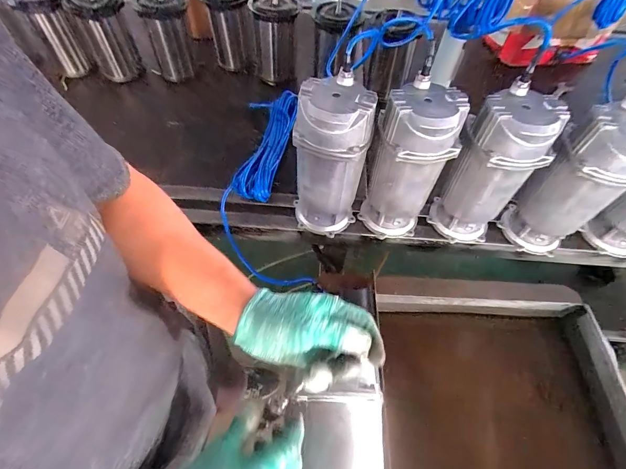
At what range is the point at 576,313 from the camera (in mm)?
696

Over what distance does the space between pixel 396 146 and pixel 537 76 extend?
92.8 centimetres

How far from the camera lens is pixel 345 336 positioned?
33.3cm

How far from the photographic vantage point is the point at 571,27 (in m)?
1.007

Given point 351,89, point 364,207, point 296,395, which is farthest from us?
point 364,207

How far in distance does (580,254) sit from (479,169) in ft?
1.326

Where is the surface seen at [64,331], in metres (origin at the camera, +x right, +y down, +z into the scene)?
(-0.161, 0.063, 0.218)

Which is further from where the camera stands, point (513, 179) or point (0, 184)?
point (513, 179)

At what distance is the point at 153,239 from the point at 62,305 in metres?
0.143

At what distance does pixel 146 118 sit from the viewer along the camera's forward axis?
1.062 meters

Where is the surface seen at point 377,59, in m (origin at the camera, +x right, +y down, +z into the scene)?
(0.201, -0.550, 1.045)

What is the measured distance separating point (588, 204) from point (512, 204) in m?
0.206

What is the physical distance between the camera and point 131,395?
28.5 centimetres

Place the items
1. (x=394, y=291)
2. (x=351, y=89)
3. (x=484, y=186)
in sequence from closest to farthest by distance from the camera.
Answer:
(x=351, y=89)
(x=484, y=186)
(x=394, y=291)

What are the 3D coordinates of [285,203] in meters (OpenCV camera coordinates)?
(-0.065, -0.072, 0.780)

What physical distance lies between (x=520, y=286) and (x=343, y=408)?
0.459m

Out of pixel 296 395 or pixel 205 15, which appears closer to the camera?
pixel 296 395

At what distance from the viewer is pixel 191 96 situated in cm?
107.4

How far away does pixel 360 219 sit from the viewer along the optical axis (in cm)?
75.6

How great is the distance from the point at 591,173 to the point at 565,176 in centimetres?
3.5

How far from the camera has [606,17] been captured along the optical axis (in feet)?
2.421

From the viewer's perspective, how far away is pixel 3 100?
21.8cm

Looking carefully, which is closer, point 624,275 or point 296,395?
point 296,395
